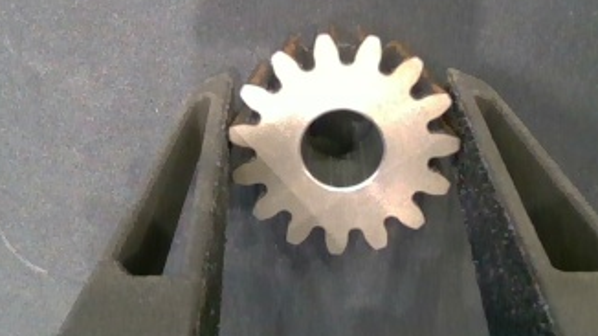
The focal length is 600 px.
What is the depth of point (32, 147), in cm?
14.2
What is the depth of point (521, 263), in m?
0.08
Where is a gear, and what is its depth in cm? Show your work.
Pixel: (343, 144)
Endpoints: (322, 226), (369, 37)
Size in the image = sqrt((369 - 322)**2 + (226 - 37)**2) = 195 px
Physical size ~ 3.7 cm
Distance = focal length * physical size / size in the image = 600 * 3.7 / 195 = 11.4 cm
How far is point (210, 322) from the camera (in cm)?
7.7
